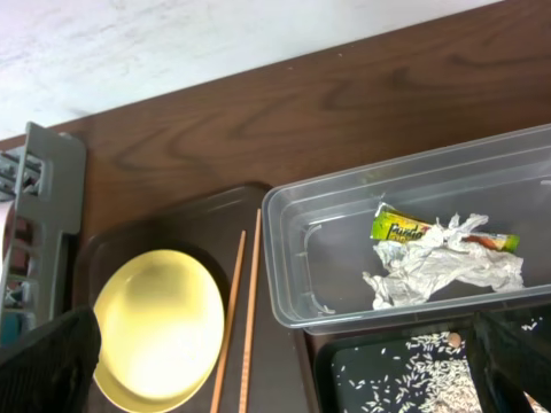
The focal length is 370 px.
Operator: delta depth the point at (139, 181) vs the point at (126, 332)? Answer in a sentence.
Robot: The point at (139, 181) sits deeper in the scene than the point at (126, 332), by 8.4 cm.
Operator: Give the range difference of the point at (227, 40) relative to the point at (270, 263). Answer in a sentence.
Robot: The additional distance from the camera to the point at (227, 40), beyond the point at (270, 263), is 16.7 cm.
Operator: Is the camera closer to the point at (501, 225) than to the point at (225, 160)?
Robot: yep
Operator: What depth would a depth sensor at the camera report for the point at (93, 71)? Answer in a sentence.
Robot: From the lens, the point at (93, 71) is about 54.5 cm away.
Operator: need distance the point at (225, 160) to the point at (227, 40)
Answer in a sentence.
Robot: The distance of the point at (225, 160) from the point at (227, 40) is about 16.4 cm.
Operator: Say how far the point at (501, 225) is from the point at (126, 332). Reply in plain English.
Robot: Straight-line distance, the point at (501, 225) to the point at (126, 332): 45.1 cm.
